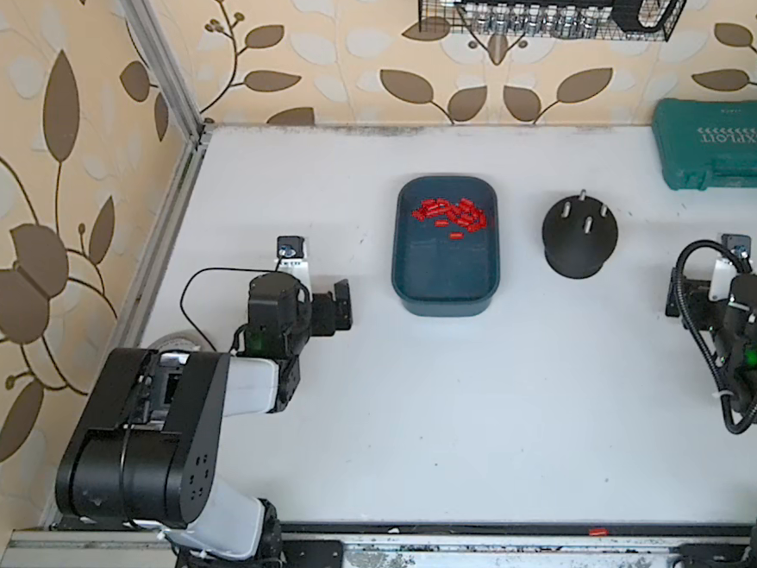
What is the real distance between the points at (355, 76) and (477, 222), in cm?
36.1
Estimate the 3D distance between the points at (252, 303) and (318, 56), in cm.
55.6
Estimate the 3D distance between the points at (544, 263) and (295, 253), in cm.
41.0
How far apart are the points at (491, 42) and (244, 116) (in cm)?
50.8
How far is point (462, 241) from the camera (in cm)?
104.7
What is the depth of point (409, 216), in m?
1.068
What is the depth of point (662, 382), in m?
0.906
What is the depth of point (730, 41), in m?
1.119
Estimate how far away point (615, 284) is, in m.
1.004
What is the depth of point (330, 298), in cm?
86.5
